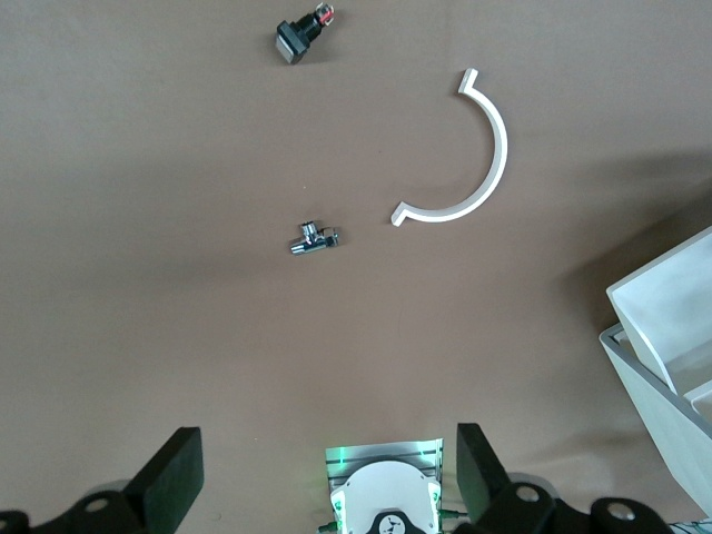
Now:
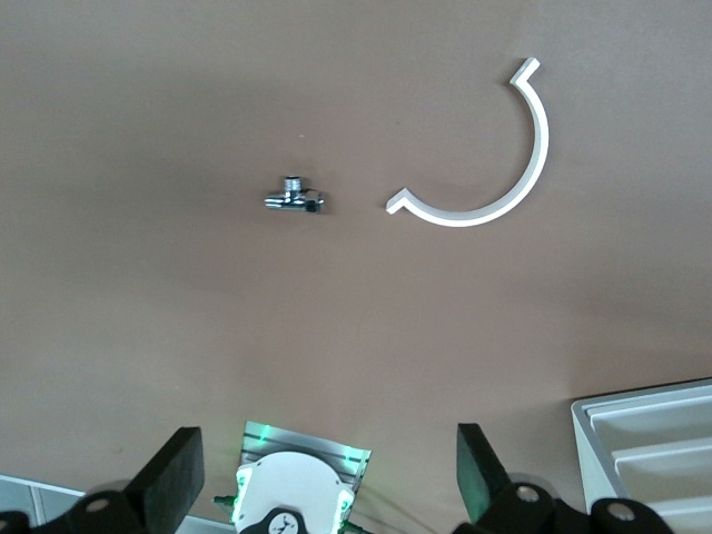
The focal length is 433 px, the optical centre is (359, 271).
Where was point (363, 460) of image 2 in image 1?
[437, 449]
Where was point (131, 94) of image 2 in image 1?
[155, 198]
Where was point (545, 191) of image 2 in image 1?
[515, 167]
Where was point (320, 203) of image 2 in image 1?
[336, 236]
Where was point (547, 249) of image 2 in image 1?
[533, 213]
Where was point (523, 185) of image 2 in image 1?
[496, 168]
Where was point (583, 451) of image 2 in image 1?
[623, 372]
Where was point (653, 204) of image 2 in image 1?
[604, 148]
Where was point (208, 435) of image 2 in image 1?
[295, 473]
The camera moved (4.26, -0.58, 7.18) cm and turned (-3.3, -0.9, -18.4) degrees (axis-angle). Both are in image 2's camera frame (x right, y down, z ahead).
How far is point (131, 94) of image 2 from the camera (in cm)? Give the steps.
Same point in image 1: (155, 198)
Lens distortion: small
Corrected for the turn = (155, 198) rotated by (3.3, 0.9, 18.4) degrees = (198, 113)
Parallax in x = 198 - 131 = 67 px
Pixels from centre = 198 - 359 = -161 px
Depth = (focal length · move right - pixels from centre · move ahead) / parallax = (433 · 4.26 - (-161) · 7.18) / 67 = (1844.58 - (-1155.98)) / 67 = 3000.56 / 67 = 44.8 cm
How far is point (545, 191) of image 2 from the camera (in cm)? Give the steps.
Same point in image 1: (515, 167)
Lens distortion: small
Corrected for the turn = (515, 167) rotated by (3.3, 0.9, 18.4) degrees = (554, 197)
Parallax in x = 554 - 545 = 9 px, too small to triangulate
Depth by eye ≈ 45.1 cm
